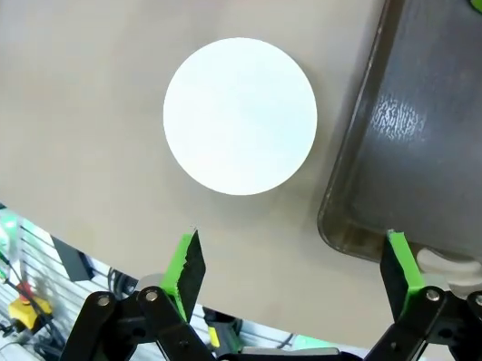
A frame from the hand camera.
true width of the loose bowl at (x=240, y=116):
0.113 m.
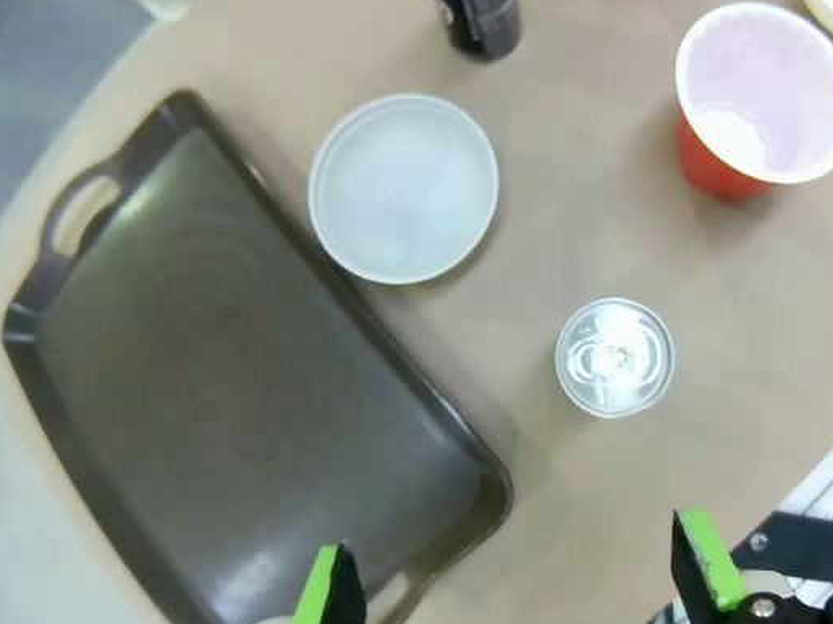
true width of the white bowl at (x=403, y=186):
0.116 m.
